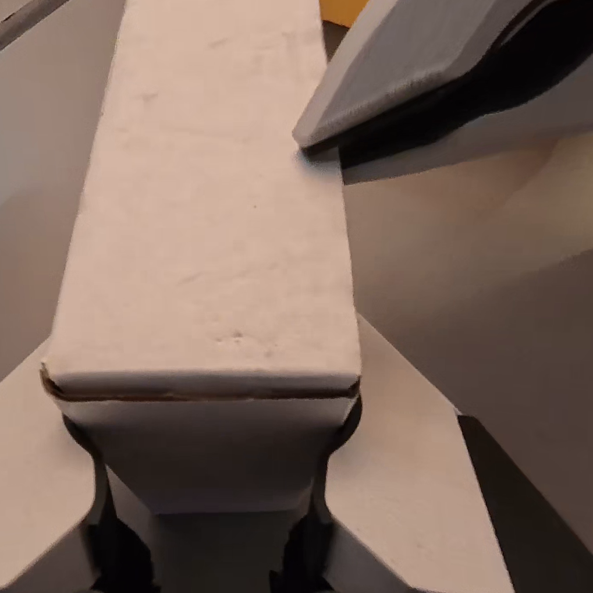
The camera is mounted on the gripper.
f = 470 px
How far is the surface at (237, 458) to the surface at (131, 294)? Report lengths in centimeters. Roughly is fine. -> roughly 5 centimeters
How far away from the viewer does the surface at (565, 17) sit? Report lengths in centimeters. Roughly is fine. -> roughly 10 centimeters
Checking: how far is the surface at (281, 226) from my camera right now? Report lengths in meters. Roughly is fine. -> roughly 0.09 meters
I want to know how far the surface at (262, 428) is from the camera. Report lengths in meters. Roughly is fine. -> roughly 0.08 meters
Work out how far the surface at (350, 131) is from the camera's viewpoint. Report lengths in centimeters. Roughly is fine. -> roughly 9 centimeters
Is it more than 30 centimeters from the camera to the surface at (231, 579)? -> no
